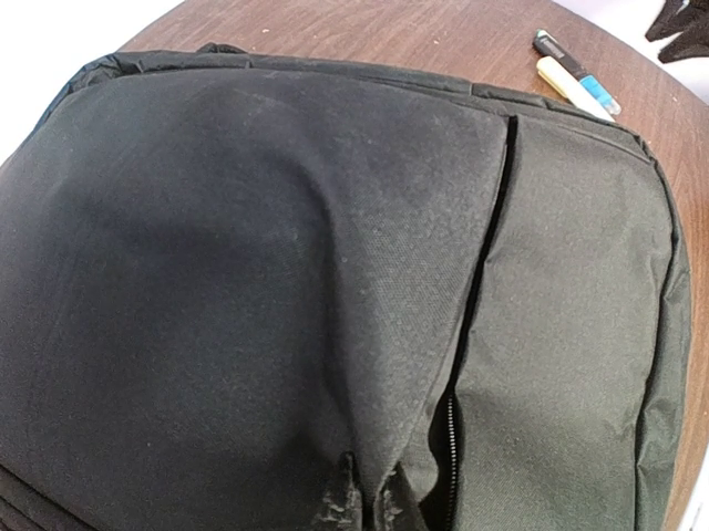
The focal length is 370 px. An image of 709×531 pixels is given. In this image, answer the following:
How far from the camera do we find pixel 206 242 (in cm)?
14.5

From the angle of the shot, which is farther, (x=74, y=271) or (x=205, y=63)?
(x=205, y=63)

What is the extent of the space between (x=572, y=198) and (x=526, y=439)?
0.109 meters

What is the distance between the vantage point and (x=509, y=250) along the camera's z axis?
6.08 inches

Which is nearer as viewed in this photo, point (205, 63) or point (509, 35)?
point (205, 63)

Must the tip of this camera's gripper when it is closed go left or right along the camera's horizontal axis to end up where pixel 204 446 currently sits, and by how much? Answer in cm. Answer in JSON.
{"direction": "left", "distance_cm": 5.8}

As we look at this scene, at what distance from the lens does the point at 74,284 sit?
0.142 meters

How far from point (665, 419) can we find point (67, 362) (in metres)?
0.295

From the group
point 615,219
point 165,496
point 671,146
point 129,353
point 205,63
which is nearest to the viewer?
point 165,496

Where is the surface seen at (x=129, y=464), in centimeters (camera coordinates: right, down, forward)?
(-9.1, 7.3, 11.3)

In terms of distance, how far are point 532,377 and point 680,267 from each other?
0.110 m

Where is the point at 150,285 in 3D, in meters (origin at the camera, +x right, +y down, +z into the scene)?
(-0.091, 0.004, 0.141)

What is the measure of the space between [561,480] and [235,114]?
0.717 ft

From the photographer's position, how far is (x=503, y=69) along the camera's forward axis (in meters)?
0.309

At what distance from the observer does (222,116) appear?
15.7cm

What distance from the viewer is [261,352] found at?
0.129 m

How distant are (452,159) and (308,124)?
62 millimetres

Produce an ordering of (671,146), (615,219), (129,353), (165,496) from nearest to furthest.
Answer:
(165,496) → (129,353) → (615,219) → (671,146)

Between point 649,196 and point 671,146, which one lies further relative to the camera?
point 671,146

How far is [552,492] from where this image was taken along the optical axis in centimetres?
12.4

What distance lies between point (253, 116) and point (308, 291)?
0.086 meters

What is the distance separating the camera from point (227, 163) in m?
0.151

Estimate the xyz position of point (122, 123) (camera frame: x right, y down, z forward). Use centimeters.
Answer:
(-13.2, -8.4, 16.4)

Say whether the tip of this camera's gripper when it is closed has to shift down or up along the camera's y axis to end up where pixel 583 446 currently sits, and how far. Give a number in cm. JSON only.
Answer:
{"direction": "down", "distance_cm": 2.3}

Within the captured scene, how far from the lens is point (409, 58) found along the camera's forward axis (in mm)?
304

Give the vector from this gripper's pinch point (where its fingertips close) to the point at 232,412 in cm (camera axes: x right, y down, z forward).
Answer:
(-4.7, -0.5, 2.7)

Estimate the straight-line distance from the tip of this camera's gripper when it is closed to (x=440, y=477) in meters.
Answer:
0.047
